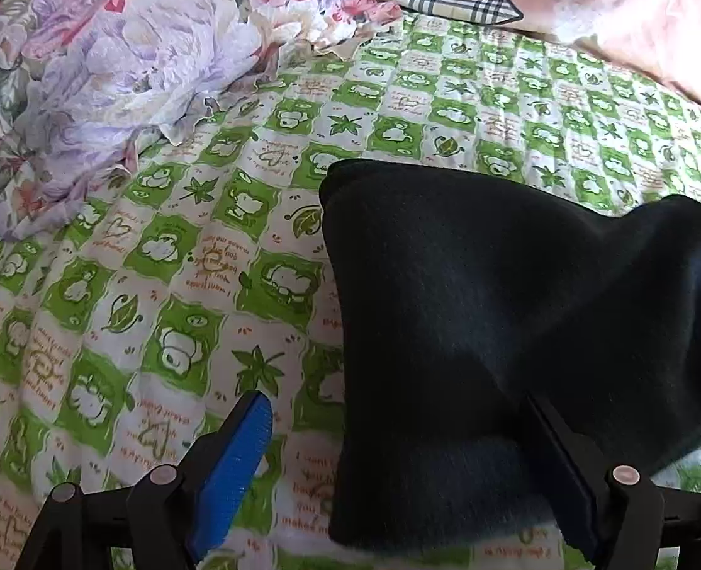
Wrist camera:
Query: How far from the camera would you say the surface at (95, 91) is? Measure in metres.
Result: 0.213
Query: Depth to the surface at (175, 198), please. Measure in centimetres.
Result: 23.1
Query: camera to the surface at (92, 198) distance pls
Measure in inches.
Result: 8.9
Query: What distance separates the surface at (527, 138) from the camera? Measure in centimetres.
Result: 28.2
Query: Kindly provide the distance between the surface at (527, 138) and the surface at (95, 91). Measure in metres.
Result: 0.343
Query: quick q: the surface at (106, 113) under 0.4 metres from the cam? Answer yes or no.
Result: yes
